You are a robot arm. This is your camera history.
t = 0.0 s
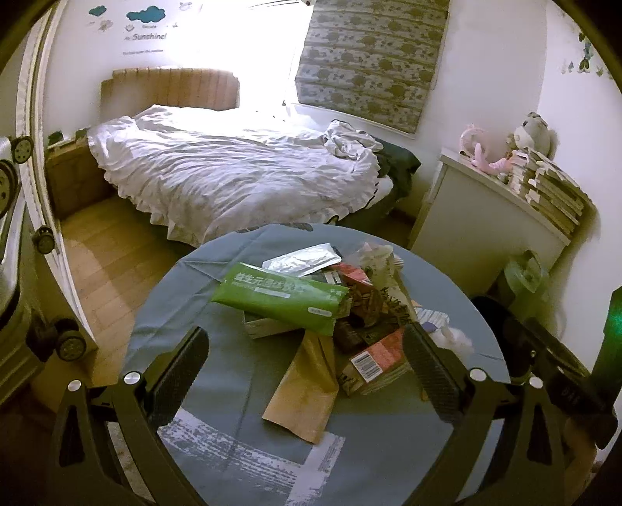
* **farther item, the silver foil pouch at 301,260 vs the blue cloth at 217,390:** the silver foil pouch
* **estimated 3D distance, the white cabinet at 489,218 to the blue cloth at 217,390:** 0.882 meters
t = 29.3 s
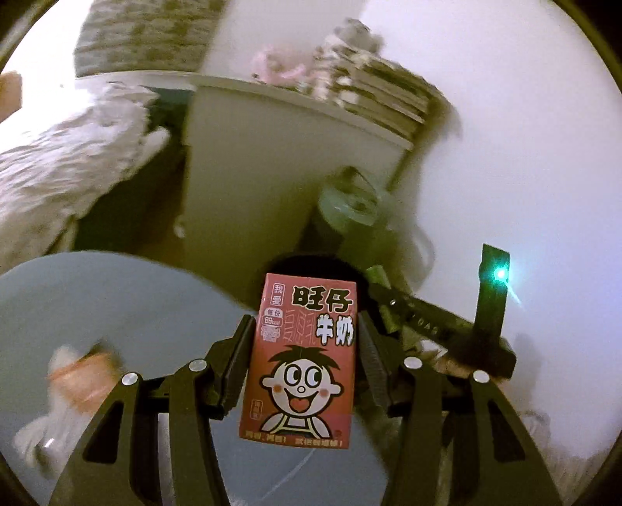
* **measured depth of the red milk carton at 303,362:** 0.099 meters
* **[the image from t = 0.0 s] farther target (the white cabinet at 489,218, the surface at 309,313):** the white cabinet at 489,218
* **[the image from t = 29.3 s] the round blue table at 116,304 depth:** 0.191 meters
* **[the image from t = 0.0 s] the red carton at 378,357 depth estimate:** 0.222 meters
